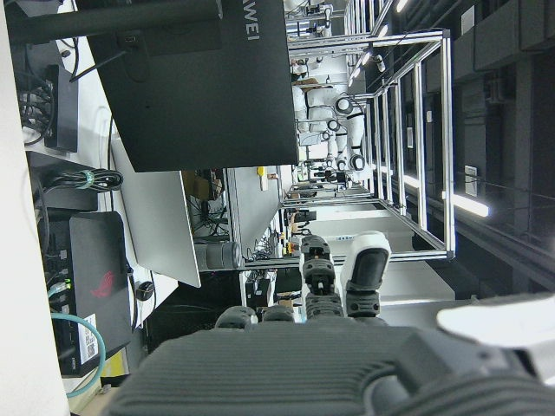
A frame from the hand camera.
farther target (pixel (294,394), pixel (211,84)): Pixel (211,84)
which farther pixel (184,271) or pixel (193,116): Pixel (184,271)
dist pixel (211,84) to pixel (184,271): 432 mm
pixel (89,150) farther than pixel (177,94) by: 133 mm
